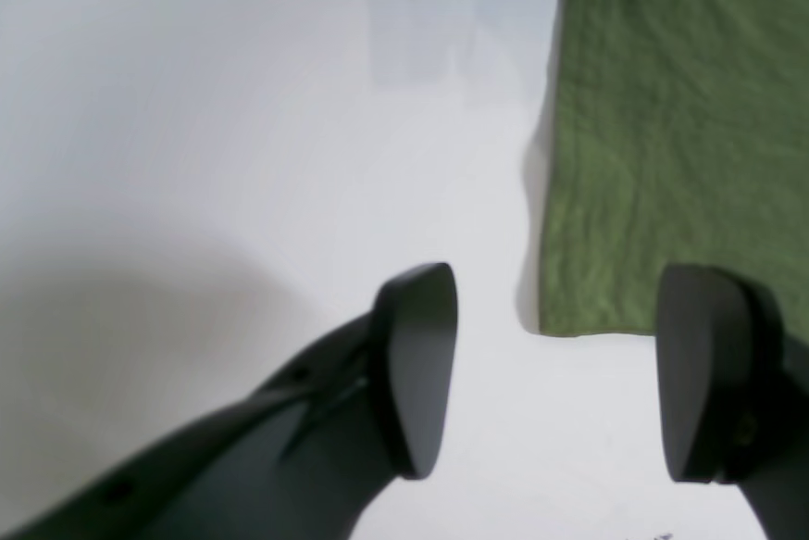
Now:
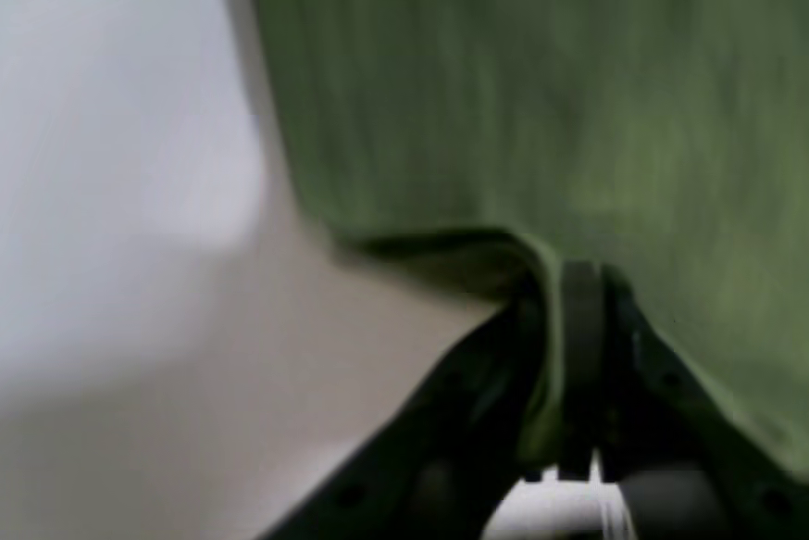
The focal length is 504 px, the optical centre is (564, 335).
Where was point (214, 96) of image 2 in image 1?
[539, 505]
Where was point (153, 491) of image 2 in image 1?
out of view
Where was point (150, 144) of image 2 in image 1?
[495, 534]
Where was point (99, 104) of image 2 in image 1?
[471, 505]
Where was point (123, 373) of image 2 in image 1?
out of view
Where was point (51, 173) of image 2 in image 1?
out of view
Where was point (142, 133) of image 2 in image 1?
[492, 526]
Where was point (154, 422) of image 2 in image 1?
out of view
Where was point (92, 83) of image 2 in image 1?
[470, 492]
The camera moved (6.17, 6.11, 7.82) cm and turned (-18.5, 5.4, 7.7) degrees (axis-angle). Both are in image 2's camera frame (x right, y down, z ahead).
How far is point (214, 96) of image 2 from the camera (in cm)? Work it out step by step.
Match in image 1: (539, 505)
Lens distortion: small
With the camera's turn undone = (539, 505) rotated by (18.5, -5.4, -7.7) degrees = (505, 342)
Parallax in x = 505 - 214 = 291 px
Pixels from centre = 505 - 564 = -59 px
Depth = (focal length * move right - pixels from centre * move ahead) / parallax = (504 * 6.17 - (-59) * 7.82) / 291 = (3109.68 - (-461.38)) / 291 = 3571.06 / 291 = 12.3 cm
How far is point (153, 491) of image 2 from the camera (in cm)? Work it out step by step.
Match in image 1: out of view, so can't triangulate
Depth by eye: about 12.5 cm
